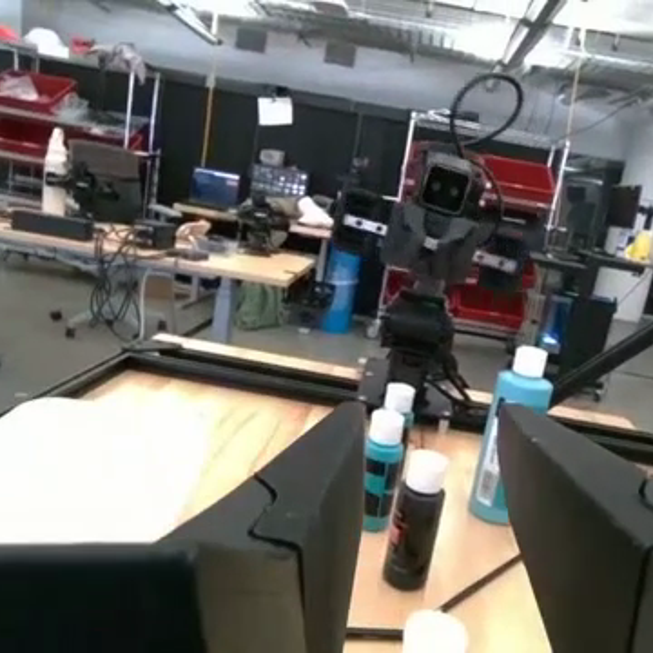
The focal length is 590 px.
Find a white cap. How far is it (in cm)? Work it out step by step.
Location: (427, 463)
Edge pixels: (420, 492), (431, 450)
Size in pixels = sqrt((431 - 420)**2 + (492 - 450)**2) = 43 px
Actual size ~ 3.0 cm
Depth = focal length * actual size / size in pixels = 590 * 3.0 / 43 = 41.2 cm
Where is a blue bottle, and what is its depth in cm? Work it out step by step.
Location: (387, 423)
Edge pixels: (382, 531), (386, 409)
Size in pixels = sqrt((386 - 382)**2 + (531 - 409)**2) = 122 px
Actual size ~ 10.3 cm
Depth = focal length * actual size / size in pixels = 590 * 10.3 / 122 = 49.8 cm
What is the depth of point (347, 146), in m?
4.645
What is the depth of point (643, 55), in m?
4.914
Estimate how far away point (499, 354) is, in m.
4.602
